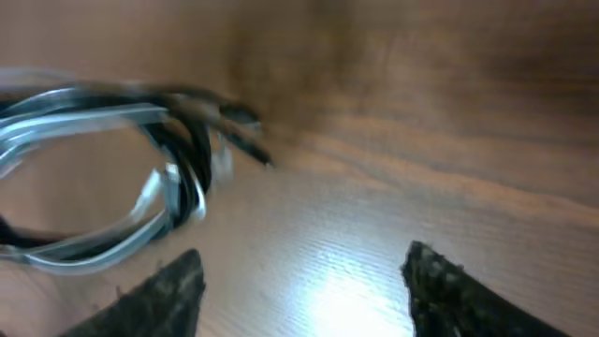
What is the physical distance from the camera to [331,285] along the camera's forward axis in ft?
0.78

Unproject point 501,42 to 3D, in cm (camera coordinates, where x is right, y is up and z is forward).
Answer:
(12.7, 7.7, 18.7)

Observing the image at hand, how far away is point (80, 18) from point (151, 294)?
48.4cm

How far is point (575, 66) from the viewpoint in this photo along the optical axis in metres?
0.17

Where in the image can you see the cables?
(140, 202)

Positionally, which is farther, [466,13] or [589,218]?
[466,13]

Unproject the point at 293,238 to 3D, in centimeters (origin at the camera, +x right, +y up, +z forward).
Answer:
(-0.3, -5.9, 25.4)

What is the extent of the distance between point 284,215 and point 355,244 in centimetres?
6.4

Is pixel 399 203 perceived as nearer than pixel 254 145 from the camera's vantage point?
Yes

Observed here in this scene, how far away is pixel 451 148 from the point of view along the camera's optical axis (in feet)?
0.66

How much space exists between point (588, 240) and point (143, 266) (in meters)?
0.39

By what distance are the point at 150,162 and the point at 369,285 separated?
262 mm

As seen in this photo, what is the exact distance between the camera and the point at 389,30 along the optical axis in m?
0.22

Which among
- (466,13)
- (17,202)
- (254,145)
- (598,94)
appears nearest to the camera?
(598,94)

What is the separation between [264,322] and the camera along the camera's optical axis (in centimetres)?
26.7

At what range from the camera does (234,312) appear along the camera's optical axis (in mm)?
283

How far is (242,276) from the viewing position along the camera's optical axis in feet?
0.91

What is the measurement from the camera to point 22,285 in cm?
48.0
